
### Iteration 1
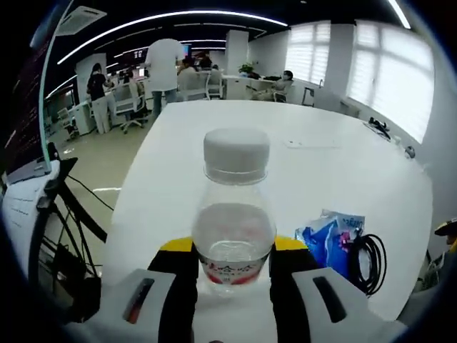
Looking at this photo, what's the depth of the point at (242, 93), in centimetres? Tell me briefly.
Maybe 287.5cm.

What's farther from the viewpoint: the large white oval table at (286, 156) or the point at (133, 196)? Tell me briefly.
The large white oval table at (286, 156) is deeper.

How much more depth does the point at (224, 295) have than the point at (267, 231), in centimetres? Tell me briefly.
Something like 5.9cm.

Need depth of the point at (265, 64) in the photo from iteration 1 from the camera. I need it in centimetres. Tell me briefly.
468.0cm.

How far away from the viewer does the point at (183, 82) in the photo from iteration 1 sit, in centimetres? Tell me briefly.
I'd say 208.1cm.


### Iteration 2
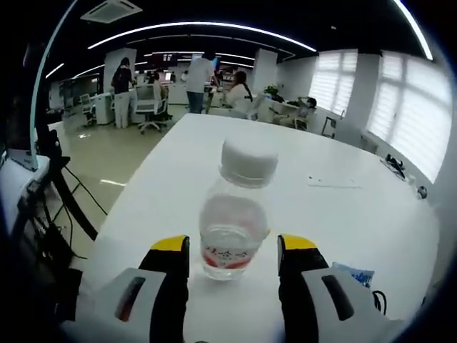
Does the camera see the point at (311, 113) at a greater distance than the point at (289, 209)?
yes

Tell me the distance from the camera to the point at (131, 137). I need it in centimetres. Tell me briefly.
Maybe 219.1cm.


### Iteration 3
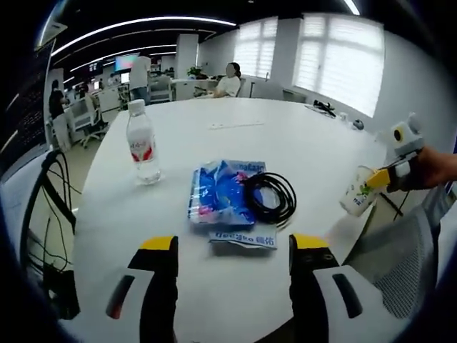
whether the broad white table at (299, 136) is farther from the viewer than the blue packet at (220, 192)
yes

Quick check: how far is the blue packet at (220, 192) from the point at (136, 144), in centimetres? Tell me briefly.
They're about 17.8cm apart.


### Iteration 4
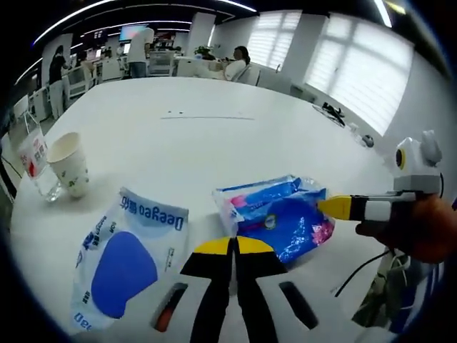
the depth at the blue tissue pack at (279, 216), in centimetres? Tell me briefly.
Looks like 14.8cm.

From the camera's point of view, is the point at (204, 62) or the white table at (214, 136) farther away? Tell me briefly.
I'd go with the point at (204, 62).


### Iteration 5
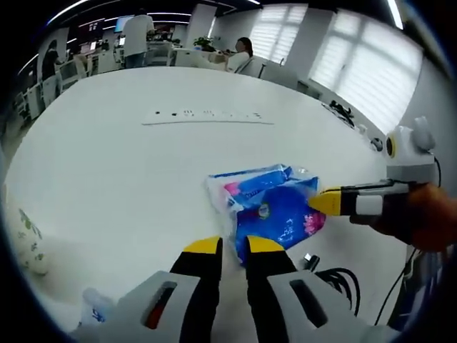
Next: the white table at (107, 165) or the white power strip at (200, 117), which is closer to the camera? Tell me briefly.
Pretty sure it's the white table.

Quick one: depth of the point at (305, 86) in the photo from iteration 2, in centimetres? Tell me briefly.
Approximately 402.1cm.

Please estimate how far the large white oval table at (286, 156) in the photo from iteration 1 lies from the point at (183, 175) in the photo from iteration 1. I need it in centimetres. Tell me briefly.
approx 27.0cm

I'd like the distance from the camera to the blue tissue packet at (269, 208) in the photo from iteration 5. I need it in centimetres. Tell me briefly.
About 15.6cm.

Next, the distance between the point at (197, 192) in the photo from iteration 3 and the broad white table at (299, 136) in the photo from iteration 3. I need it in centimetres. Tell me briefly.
Best guess: 54.9cm.

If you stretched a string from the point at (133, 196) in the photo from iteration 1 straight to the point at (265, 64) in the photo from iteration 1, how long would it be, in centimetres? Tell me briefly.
That's roughly 622.5cm.

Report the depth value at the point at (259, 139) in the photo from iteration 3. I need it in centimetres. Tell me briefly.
That's 53.3cm.

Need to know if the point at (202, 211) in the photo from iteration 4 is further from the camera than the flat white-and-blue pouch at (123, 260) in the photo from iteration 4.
yes

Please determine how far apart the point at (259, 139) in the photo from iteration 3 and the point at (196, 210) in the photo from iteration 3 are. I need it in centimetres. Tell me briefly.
Straight line: 38.0cm.

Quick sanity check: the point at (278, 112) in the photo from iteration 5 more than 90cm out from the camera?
no

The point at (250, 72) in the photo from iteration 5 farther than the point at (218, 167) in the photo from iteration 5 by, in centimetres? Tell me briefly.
Roughly 261.1cm farther from the camera.

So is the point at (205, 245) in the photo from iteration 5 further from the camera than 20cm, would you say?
no

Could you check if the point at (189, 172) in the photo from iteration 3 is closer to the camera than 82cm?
yes

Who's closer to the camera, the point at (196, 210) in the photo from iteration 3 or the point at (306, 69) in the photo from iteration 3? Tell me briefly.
It's the point at (196, 210) in the photo from iteration 3.

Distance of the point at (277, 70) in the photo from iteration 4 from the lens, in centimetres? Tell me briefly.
I'd estimate 275.8cm.

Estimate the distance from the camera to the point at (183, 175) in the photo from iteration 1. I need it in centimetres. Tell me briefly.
About 31.3cm from the camera.

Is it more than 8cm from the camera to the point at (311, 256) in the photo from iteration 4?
yes

